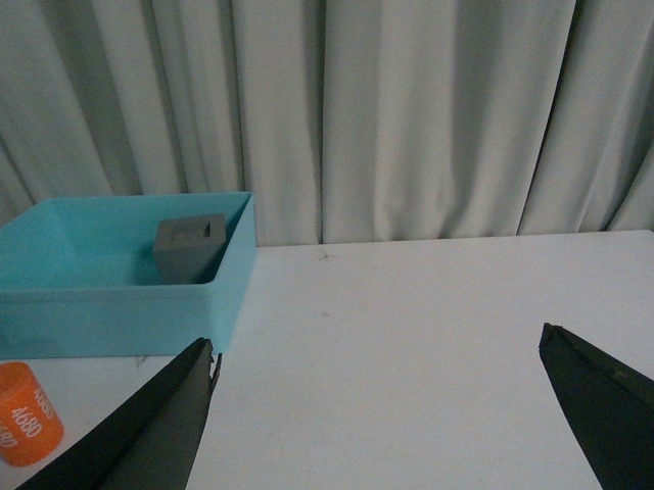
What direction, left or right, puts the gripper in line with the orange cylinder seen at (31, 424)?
Left

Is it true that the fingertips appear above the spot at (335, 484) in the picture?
Yes

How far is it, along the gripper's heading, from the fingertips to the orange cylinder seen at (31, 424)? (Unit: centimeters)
~14.4 cm

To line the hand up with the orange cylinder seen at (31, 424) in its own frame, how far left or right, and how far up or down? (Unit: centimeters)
25.9 cm left, 22.8 cm down

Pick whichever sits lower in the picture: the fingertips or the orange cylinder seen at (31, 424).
The orange cylinder seen at (31, 424)

